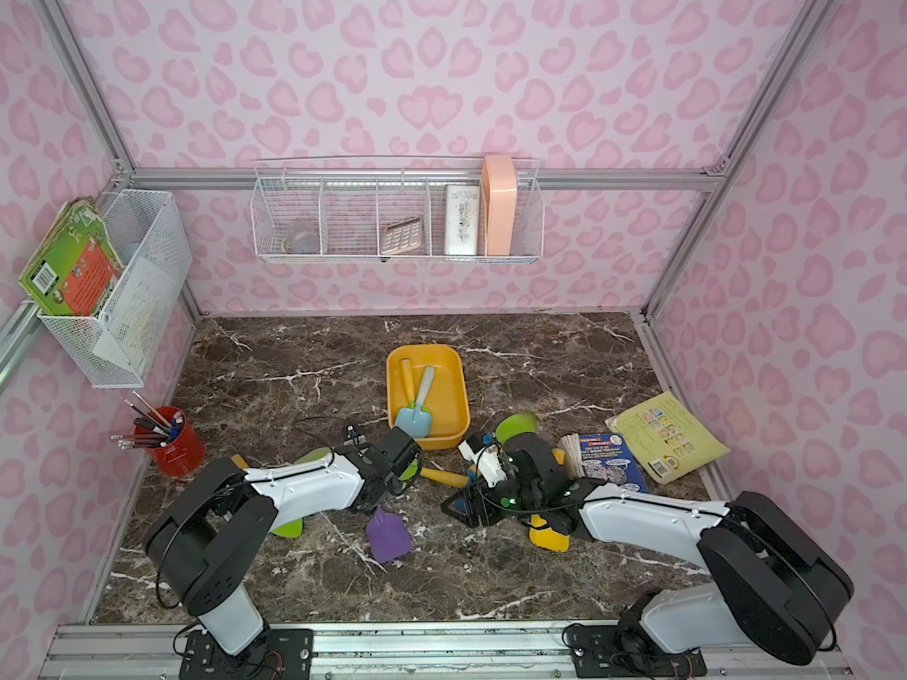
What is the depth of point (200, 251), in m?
1.131
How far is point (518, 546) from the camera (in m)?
0.861
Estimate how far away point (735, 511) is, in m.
0.489
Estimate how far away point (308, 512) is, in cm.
57.0
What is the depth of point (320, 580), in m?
0.827
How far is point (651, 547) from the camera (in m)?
0.556
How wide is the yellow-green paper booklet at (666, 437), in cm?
16.8
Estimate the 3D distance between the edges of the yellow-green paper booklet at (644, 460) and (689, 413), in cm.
16.1
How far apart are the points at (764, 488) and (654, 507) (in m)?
0.540
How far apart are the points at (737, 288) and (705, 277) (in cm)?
10.4
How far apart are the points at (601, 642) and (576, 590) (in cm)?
8.1
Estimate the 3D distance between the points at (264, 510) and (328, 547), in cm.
44.1
